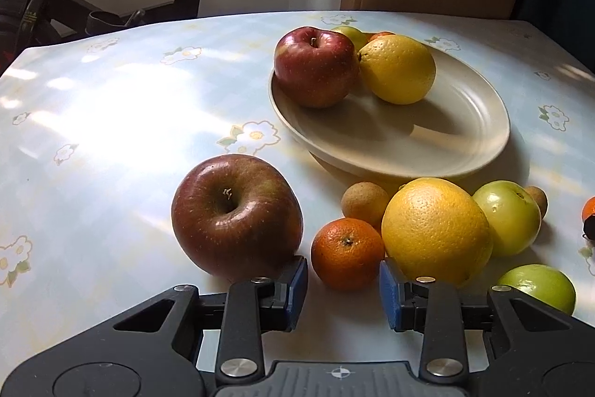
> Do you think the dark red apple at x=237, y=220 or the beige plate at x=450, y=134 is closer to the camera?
the dark red apple
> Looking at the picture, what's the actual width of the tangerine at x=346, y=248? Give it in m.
0.037m
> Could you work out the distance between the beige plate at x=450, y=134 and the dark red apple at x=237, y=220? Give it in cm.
19.8cm
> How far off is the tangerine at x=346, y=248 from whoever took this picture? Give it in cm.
17.1cm
